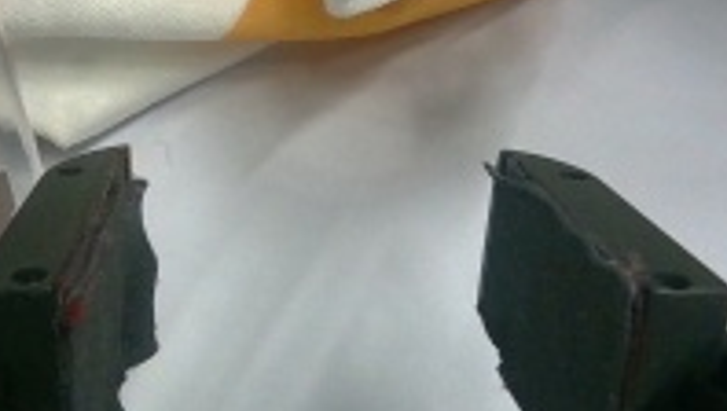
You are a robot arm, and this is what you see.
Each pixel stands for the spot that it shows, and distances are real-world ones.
Find the distance between pixel (398, 119) and pixel (93, 86). Round it.
Answer: 7 cm
Find the distance between pixel (559, 115) and pixel (615, 218). Round it.
Answer: 10 cm
Find the distance between pixel (350, 67) and pixel (115, 5). Round it.
Answer: 6 cm
Please compare pixel (350, 67) and pixel (93, 86) and say which is nearer to the camera.
Answer: pixel (93, 86)
Tell me if pixel (115, 5) is beyond 6.4 cm from the camera. Reply YES or NO.
Answer: YES
